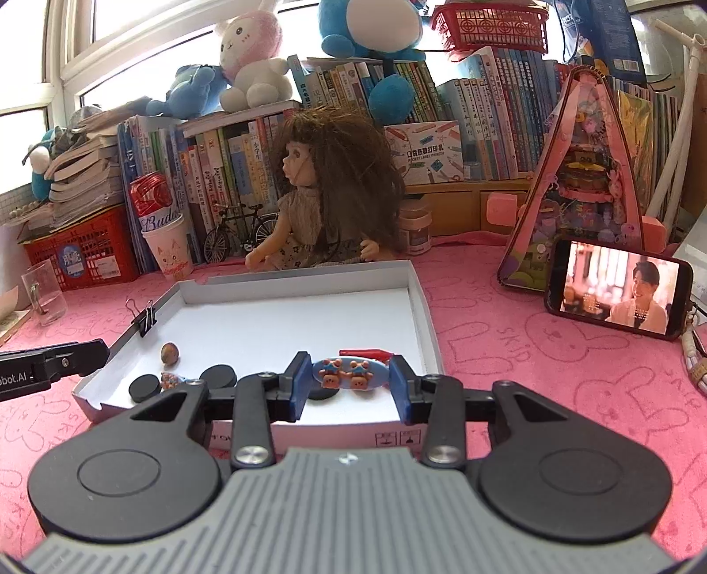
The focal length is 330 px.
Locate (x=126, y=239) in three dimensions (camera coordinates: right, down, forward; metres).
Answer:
(-0.429, -0.079, 0.527)

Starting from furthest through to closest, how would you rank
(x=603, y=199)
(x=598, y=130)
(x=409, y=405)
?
(x=603, y=199)
(x=598, y=130)
(x=409, y=405)

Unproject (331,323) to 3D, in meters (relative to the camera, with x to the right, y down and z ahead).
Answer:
(-0.019, 0.043, 0.332)

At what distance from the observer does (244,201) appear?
0.548 m

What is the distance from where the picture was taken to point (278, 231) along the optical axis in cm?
45.9

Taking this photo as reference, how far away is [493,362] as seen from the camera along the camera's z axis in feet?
0.815

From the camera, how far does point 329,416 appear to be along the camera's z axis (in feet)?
0.732

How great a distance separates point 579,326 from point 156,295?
1.858 feet

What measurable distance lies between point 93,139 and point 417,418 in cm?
67.0

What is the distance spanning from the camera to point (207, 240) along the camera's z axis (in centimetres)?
55.4

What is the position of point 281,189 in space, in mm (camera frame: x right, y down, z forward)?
(-104, -139, 481)

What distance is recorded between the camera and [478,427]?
18.3cm

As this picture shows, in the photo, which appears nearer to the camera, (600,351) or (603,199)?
(600,351)

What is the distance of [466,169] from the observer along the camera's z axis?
0.470m

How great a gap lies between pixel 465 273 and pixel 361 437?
282 millimetres

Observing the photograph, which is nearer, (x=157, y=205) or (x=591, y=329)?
(x=591, y=329)

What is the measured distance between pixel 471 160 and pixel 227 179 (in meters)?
0.408

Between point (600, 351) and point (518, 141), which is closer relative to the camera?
point (600, 351)

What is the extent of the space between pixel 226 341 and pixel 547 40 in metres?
0.697

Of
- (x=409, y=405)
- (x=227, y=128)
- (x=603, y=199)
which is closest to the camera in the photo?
(x=409, y=405)

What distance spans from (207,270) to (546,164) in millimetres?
513

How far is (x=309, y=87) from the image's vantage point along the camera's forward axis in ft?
1.580

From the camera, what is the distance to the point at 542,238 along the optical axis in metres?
0.309
